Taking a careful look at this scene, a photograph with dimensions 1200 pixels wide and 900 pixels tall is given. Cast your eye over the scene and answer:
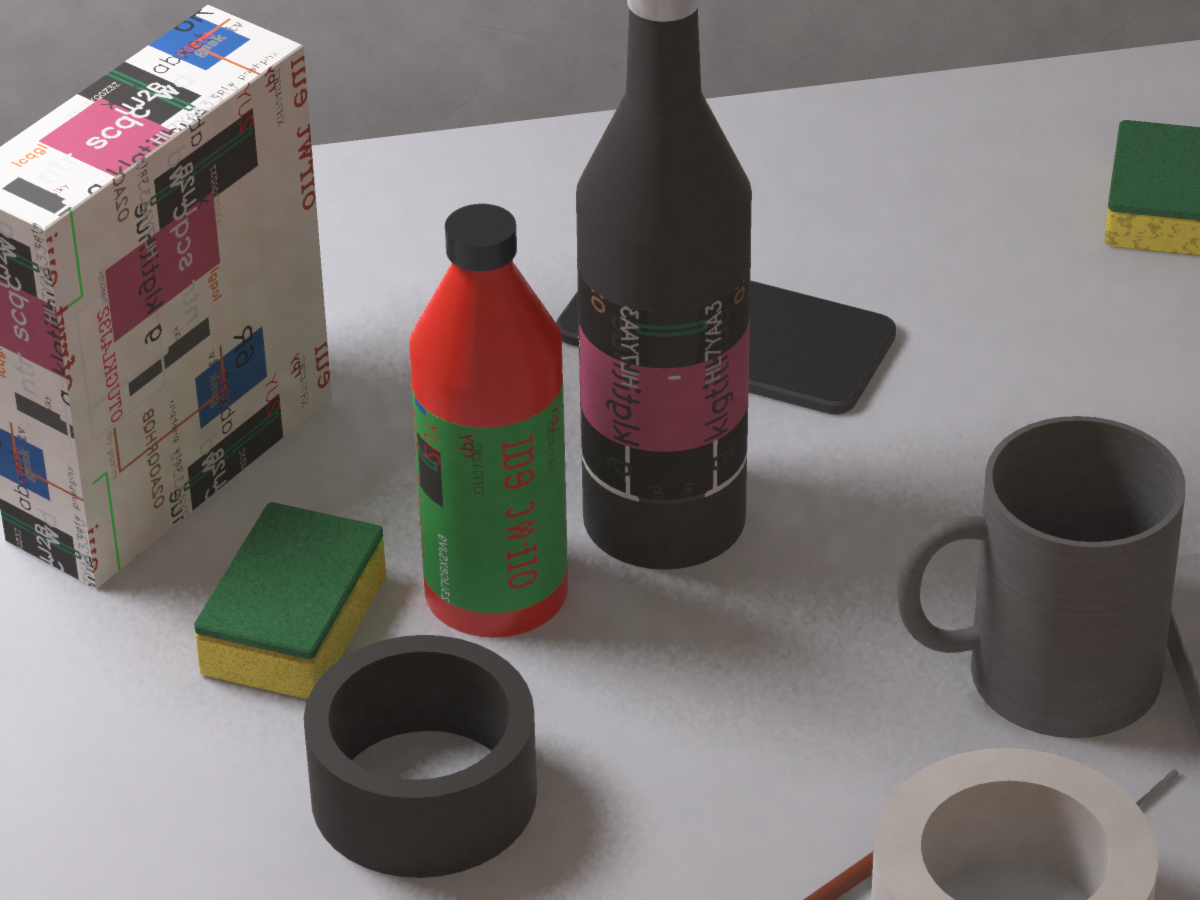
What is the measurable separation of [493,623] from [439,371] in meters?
0.140

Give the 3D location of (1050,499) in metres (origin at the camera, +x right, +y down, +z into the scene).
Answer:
(0.197, 0.022, 1.566)

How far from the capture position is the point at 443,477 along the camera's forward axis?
1548mm

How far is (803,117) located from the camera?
1.904 metres

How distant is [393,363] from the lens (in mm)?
1751

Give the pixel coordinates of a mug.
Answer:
(1059, 598)

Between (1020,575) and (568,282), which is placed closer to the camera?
(1020,575)

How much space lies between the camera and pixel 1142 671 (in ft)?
5.043

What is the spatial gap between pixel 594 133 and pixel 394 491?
0.302 meters

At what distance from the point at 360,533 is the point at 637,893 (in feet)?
0.750

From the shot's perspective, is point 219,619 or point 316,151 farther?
point 316,151

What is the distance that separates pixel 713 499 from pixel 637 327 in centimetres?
11.0

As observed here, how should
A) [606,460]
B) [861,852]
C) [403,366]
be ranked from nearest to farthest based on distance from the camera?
[861,852]
[606,460]
[403,366]

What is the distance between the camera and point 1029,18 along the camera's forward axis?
7.482 feet

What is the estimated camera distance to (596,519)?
1637 millimetres

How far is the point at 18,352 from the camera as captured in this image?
1.559 m

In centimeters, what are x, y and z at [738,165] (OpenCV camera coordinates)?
(5.9, -12.2, 153.3)

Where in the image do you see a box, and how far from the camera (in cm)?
[156,292], 157.8 cm

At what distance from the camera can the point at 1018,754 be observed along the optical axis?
1475 mm
